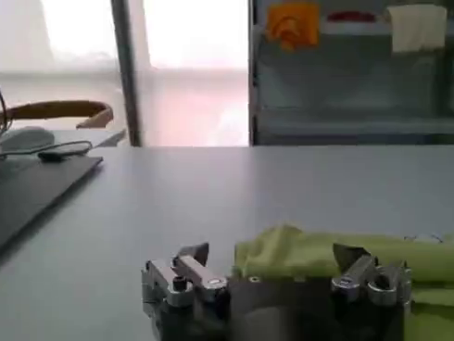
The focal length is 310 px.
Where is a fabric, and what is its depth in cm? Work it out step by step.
Position in the image: (420, 20)
Endpoints: (392, 29), (445, 25)
Size in pixels = sqrt((445 - 392)**2 + (29 - 25)**2) = 53 px
Physical size ~ 19.5 cm
Depth = focal length * physical size / size in pixels = 310 * 19.5 / 53 = 114.1 cm
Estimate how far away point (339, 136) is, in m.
1.54
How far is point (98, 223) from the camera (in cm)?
34.6
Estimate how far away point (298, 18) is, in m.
1.05
